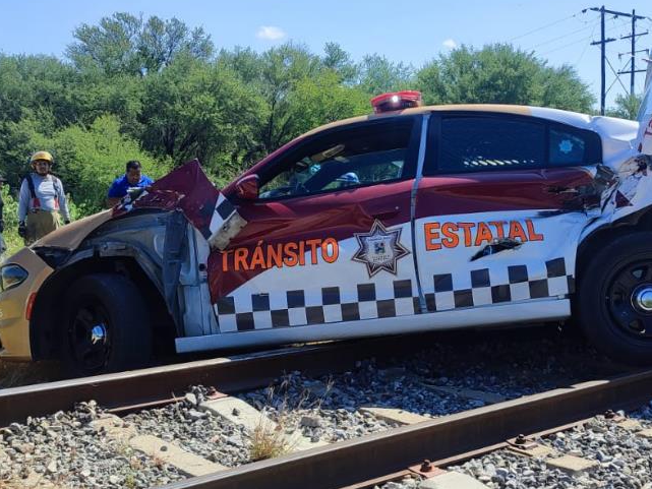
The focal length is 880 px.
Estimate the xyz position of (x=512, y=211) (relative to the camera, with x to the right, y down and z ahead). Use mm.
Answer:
(1150, -201, 5362)

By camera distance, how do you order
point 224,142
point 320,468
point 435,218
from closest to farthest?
point 320,468 < point 435,218 < point 224,142

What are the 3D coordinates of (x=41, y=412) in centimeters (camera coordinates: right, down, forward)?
(-149, 88, 466)

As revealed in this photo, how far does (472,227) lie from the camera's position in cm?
535

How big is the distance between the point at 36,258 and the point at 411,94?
2733mm

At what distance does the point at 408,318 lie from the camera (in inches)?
210

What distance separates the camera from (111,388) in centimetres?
486

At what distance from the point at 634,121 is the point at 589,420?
2.11 meters

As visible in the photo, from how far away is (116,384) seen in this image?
487cm

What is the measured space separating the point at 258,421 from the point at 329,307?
107cm

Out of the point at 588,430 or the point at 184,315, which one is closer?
the point at 588,430

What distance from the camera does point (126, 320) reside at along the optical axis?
5555 millimetres

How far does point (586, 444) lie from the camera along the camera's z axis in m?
4.24

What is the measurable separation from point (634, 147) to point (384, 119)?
1.60 meters

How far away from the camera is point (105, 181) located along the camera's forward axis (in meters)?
32.8

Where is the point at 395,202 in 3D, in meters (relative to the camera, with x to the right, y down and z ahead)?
(0.43, -0.26, 5.38)

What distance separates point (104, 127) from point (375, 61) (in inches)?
1572

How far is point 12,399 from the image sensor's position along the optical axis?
4566mm

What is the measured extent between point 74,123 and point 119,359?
38.6 metres

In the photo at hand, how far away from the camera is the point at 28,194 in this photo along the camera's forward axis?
1099 centimetres

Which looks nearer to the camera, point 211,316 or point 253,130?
point 211,316

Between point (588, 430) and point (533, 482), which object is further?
point (588, 430)

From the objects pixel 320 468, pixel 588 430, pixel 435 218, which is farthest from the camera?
pixel 435 218
